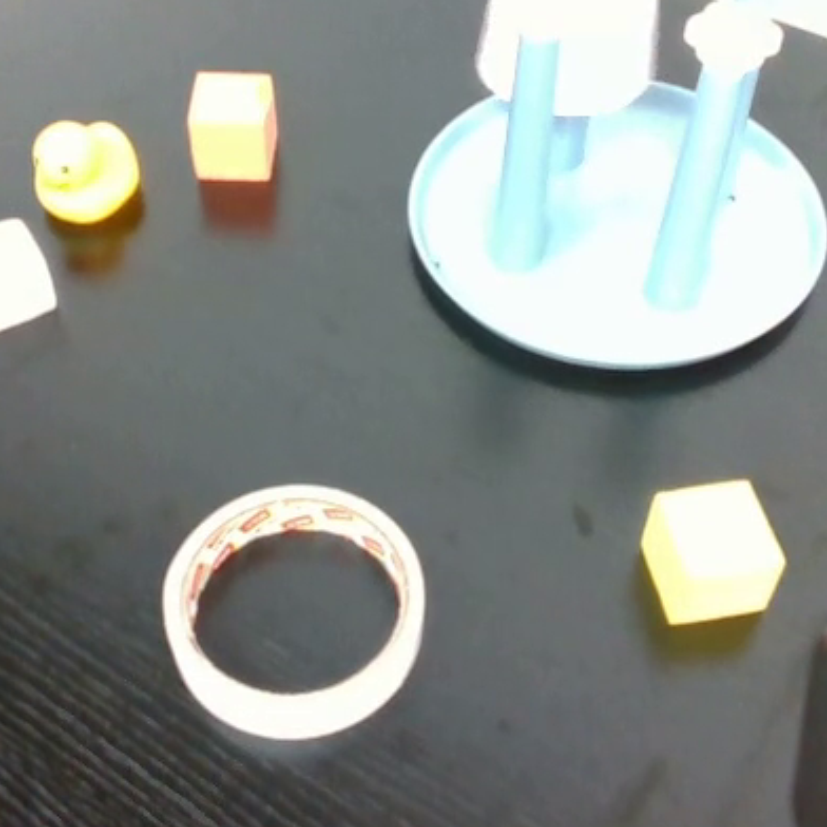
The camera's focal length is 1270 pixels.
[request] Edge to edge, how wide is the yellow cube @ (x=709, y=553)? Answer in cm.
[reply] about 4.9 cm
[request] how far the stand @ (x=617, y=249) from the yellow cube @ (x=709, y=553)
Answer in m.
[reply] about 0.180 m
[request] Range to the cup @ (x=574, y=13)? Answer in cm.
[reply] about 51.3 cm
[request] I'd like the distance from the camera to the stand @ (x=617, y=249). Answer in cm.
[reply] about 57.3 cm
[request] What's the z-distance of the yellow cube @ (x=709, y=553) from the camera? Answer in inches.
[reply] about 17.2 in
